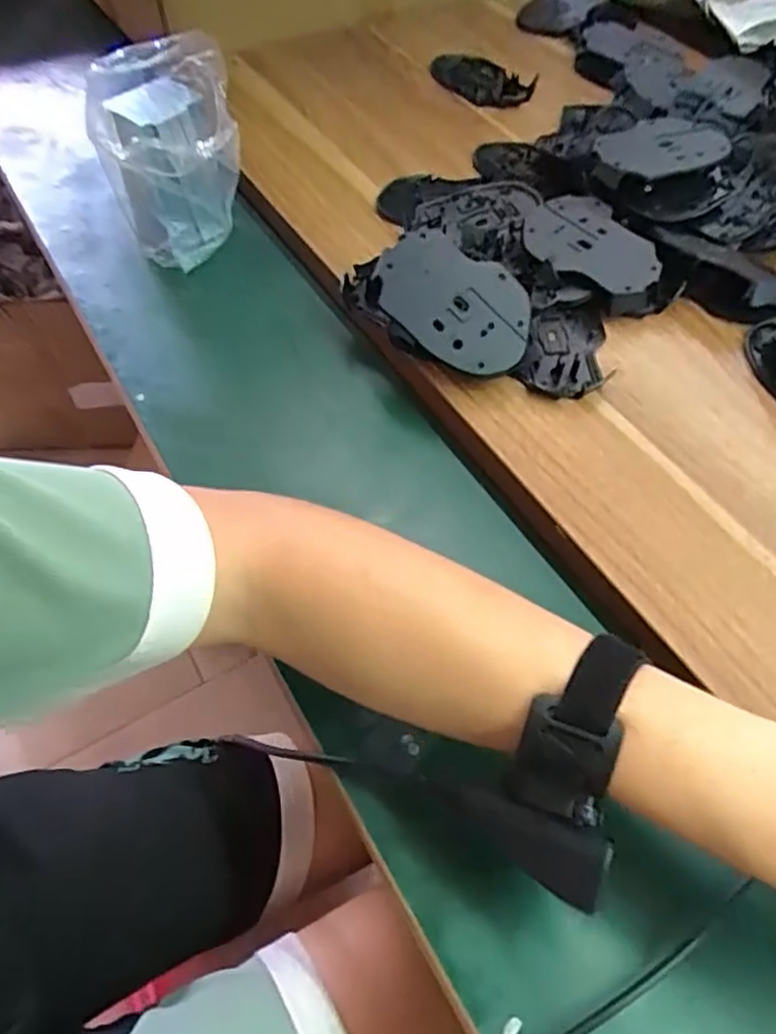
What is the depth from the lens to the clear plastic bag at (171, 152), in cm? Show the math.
Opposite edges: (142, 42), (189, 272)
Real size across the view ~ 17.3 cm
Size in pixels = sqrt((189 - 142)**2 + (272 - 42)**2) = 235 px
Focal length ~ 700 px
Depth = focal length * real size / size in pixels = 700 * 17.3 / 235 = 51.5 cm
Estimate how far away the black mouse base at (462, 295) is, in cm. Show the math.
Opposite edges: (377, 264), (526, 346)
Real size across the view ~ 11.1 cm
Size in pixels = sqrt((526 - 377)**2 + (346 - 264)**2) = 170 px
Depth = focal length * real size / size in pixels = 700 * 11.1 / 170 = 45.7 cm
